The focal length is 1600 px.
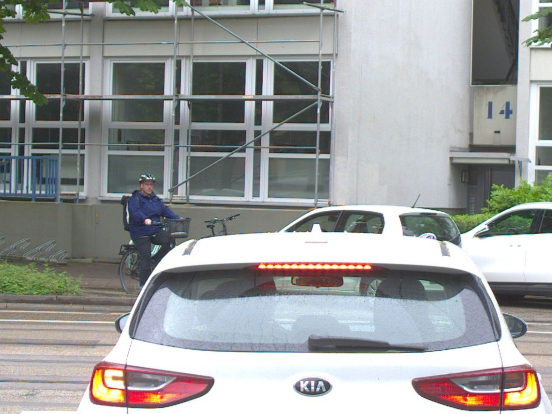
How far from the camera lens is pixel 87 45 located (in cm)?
3353

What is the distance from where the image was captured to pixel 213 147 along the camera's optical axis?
37.2 m

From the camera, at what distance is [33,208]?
32158 millimetres

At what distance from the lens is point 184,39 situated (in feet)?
107

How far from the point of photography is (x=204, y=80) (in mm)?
32484

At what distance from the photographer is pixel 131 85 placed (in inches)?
1328

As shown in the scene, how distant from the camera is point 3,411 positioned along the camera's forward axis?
11534 mm

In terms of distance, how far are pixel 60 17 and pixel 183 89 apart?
486cm

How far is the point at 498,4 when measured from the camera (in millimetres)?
39998

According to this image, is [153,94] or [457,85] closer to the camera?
[153,94]

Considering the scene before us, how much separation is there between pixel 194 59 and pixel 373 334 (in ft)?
90.1

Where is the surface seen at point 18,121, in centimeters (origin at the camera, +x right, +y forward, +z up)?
(-550, 3433, 183)

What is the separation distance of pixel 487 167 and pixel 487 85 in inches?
76.2

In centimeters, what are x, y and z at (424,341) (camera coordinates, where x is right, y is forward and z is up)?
(50, 542, -45)

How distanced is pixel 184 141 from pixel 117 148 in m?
1.56

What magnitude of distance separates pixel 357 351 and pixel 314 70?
31.8 m

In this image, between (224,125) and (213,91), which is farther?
(213,91)

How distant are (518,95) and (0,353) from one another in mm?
24745

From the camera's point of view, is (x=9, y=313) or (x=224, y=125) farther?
(x=224, y=125)

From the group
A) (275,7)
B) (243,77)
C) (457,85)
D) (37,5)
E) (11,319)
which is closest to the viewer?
(11,319)

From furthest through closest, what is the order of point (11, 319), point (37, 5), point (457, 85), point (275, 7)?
point (457, 85), point (275, 7), point (37, 5), point (11, 319)

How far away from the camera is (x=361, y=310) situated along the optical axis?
17.5 ft

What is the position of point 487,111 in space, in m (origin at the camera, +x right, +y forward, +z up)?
(5.04, 38.23, 2.25)
